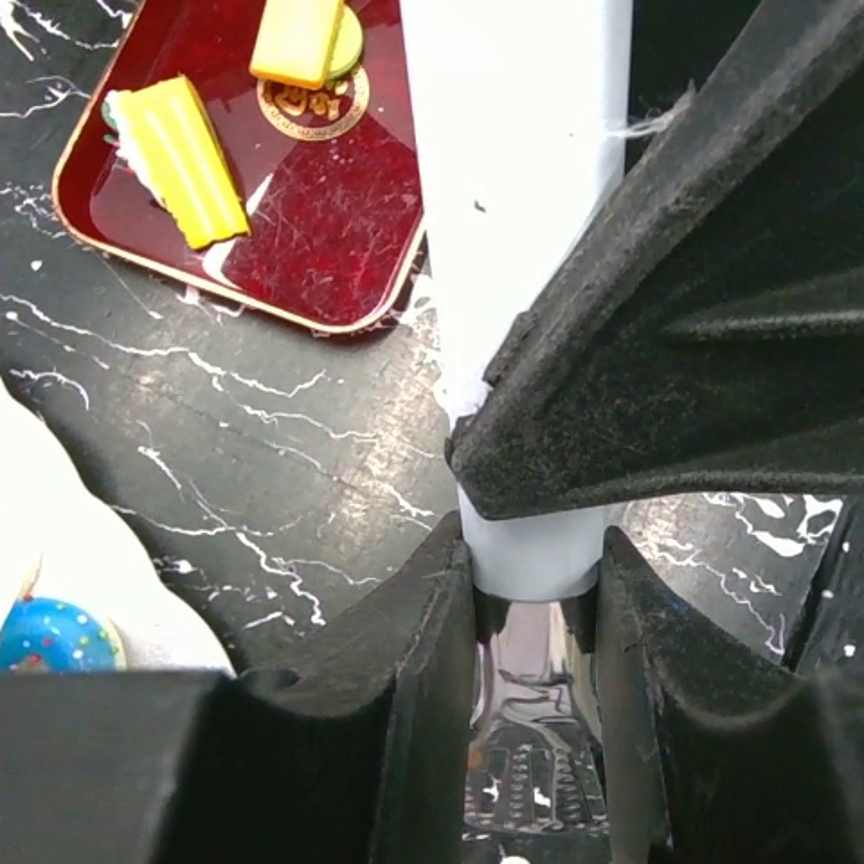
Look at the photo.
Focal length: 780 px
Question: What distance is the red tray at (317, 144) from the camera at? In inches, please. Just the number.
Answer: 15.4

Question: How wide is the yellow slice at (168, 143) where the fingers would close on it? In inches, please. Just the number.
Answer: 1.5

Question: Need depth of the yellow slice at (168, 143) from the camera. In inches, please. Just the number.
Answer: 13.8

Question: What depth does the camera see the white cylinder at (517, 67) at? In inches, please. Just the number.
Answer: 2.8

